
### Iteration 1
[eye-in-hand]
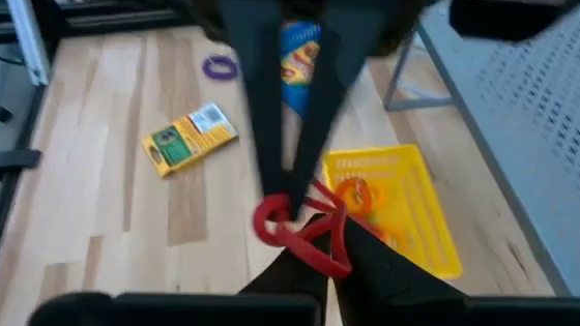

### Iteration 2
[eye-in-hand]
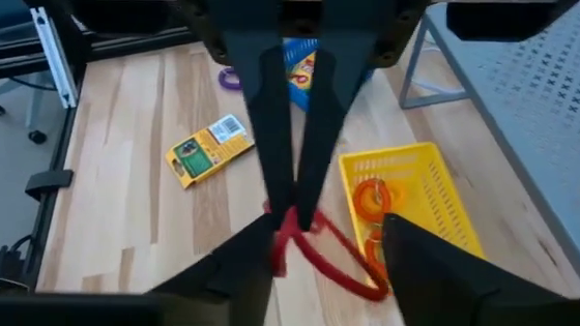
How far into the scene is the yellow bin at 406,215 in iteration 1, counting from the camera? 39.5 centimeters
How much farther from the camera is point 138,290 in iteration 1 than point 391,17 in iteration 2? 25.2 centimeters
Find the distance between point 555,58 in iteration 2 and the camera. 30.8 centimeters
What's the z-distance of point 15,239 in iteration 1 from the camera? 38.9 centimeters
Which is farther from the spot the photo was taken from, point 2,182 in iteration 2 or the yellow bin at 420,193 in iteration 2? point 2,182 in iteration 2
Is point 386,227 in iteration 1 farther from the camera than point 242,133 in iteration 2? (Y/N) N
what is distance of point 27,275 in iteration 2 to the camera 39.7 centimeters
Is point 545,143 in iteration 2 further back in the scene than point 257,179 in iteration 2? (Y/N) N
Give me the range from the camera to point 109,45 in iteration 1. 57.9 centimeters
